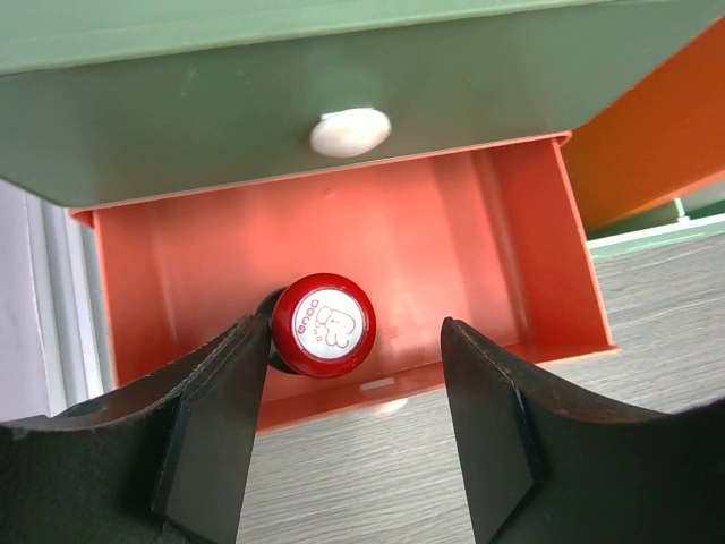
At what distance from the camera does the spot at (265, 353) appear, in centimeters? roughly 14.7cm
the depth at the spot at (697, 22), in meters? roughly 0.108m
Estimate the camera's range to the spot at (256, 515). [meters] roughly 0.271m
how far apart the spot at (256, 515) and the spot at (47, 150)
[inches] roughly 9.5in
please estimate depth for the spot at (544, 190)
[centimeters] roughly 19.3cm
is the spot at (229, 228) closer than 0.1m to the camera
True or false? false
